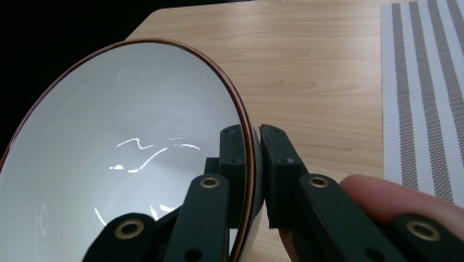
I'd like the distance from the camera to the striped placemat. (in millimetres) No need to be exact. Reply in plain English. It's roughly 307 mm from the lens.
